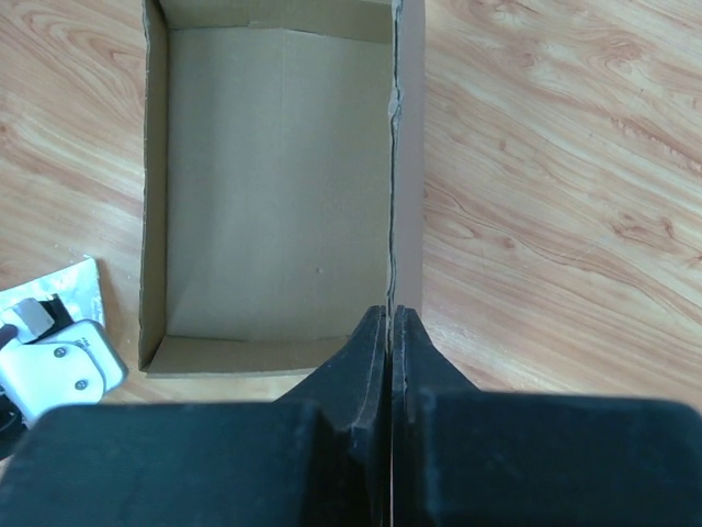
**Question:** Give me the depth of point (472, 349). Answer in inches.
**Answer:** 15.6 inches

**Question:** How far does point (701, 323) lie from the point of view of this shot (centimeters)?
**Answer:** 38.5 centimeters

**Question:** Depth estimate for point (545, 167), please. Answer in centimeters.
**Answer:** 38.9 centimeters

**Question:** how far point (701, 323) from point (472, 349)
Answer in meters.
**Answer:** 0.204 meters

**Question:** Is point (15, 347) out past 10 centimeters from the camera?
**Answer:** yes

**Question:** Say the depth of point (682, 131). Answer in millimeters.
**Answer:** 382 millimeters

